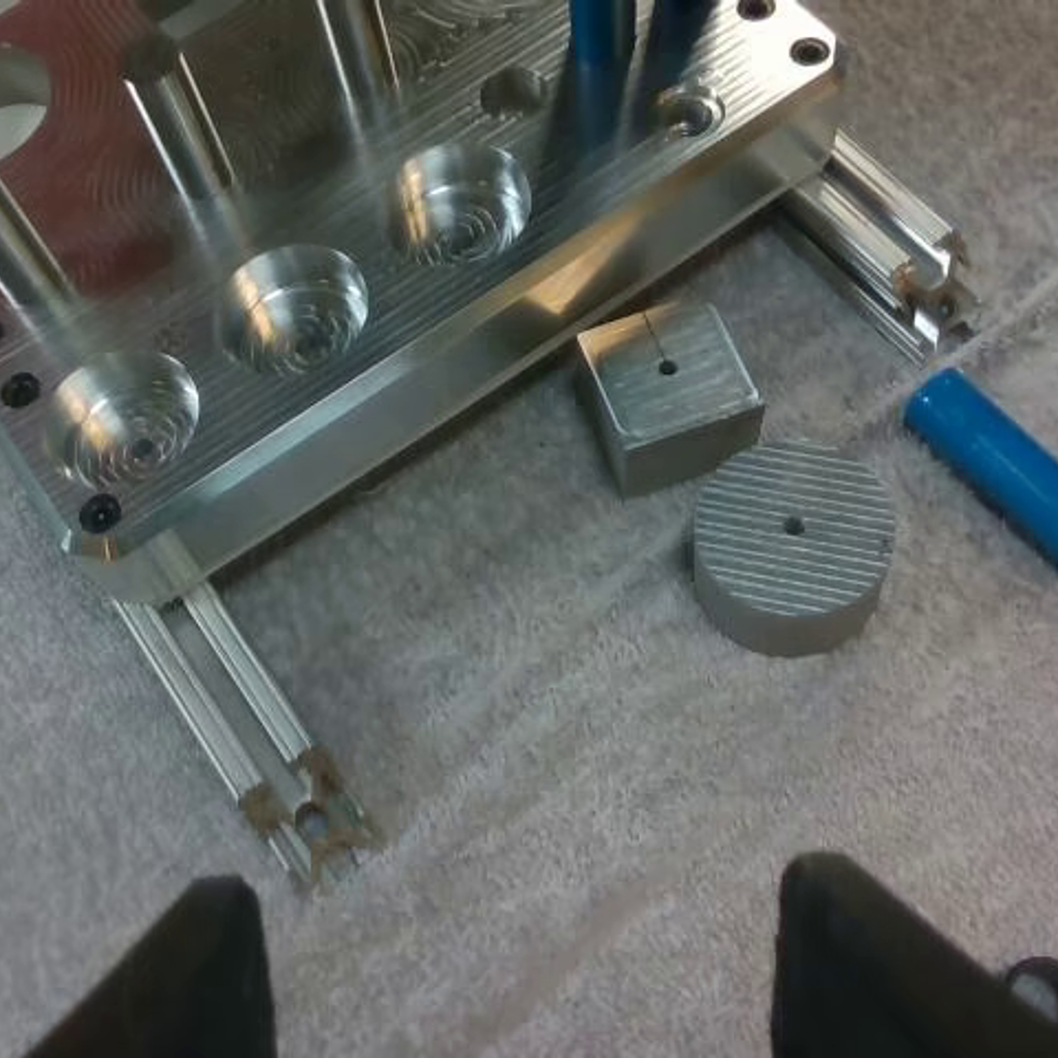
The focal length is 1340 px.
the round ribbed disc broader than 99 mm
No

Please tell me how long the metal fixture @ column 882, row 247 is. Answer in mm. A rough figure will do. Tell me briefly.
A ruler laid along the metal fixture @ column 882, row 247 would read about 60 mm.

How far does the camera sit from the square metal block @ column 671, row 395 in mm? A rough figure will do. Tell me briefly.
Along the camera's viewing axis, the square metal block @ column 671, row 395 is 355 mm out.

